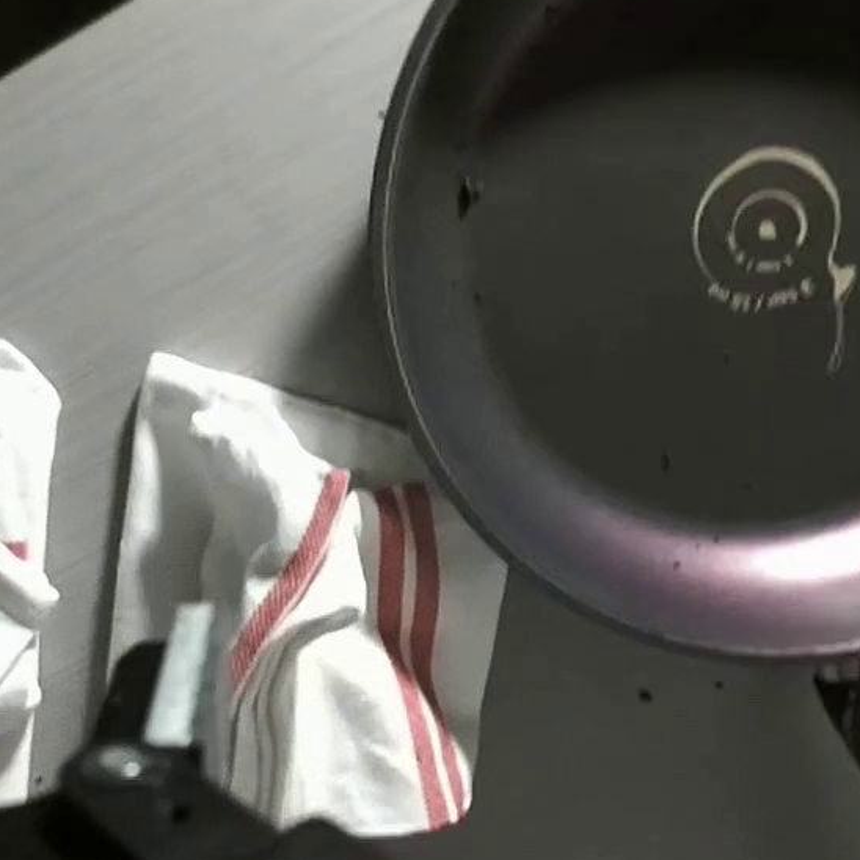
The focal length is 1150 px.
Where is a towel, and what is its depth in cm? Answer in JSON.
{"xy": [291, 523], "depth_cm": 44.0}
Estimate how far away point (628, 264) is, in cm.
44.4
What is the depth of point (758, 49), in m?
0.43
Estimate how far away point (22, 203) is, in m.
0.45
